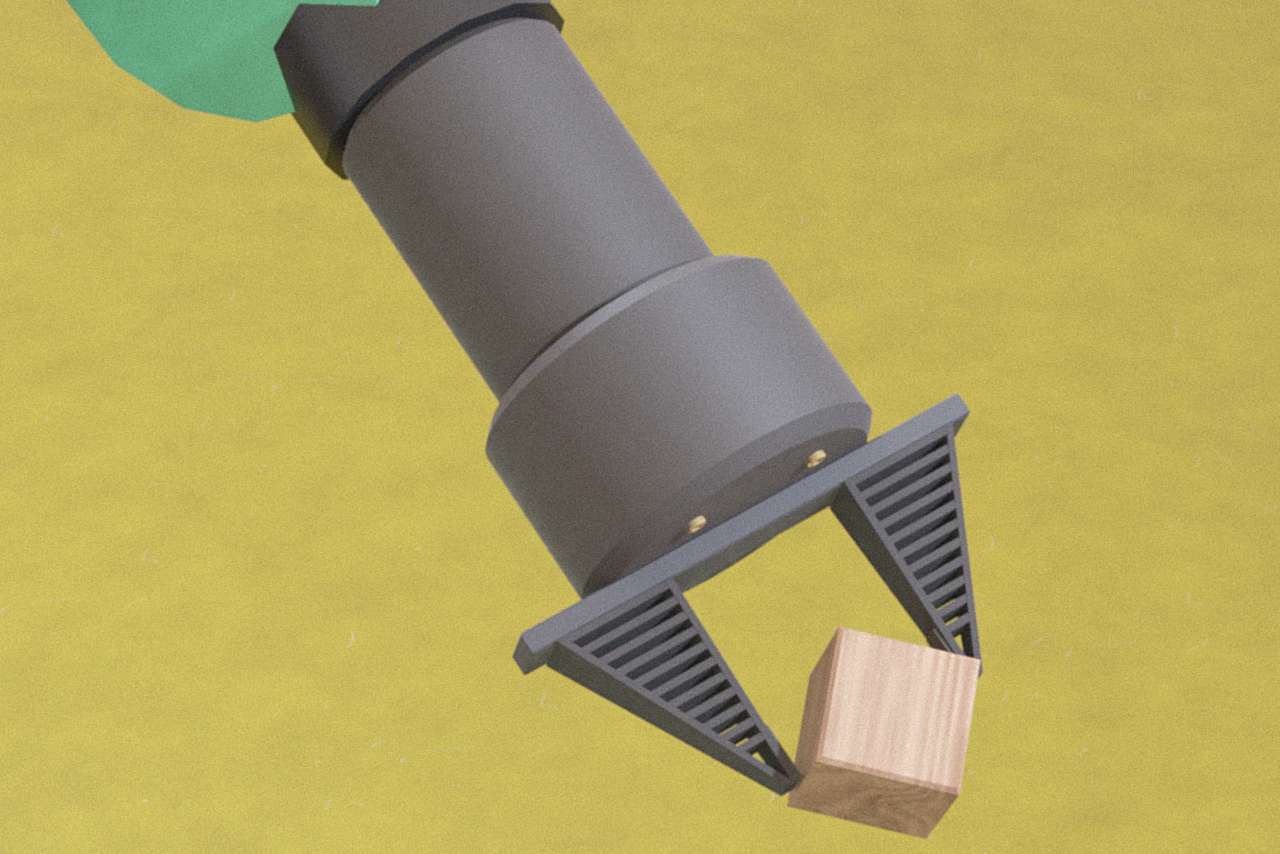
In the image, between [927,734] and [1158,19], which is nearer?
[927,734]

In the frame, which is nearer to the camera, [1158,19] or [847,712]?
[847,712]

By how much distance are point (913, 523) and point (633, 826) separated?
1.910 metres

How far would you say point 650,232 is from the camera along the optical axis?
909 mm

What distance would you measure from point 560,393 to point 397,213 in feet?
0.225

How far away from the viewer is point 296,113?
944 mm

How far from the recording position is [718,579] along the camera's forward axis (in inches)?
120.47

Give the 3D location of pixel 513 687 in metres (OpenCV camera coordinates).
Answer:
(-0.095, 0.196, 2.942)

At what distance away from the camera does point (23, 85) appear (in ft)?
12.213

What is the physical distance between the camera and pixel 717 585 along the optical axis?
3.053 metres

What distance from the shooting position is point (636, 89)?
12.224 ft

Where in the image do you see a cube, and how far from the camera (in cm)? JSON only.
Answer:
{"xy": [884, 733], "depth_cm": 88.1}

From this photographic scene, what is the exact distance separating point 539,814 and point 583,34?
47.33 inches

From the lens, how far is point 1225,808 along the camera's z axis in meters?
2.829

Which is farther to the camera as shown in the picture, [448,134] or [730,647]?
[730,647]

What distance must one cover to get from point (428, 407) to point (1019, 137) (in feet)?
2.325

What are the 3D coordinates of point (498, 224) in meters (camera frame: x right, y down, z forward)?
(-0.033, -0.047, 0.908)

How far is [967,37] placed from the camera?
3.820m
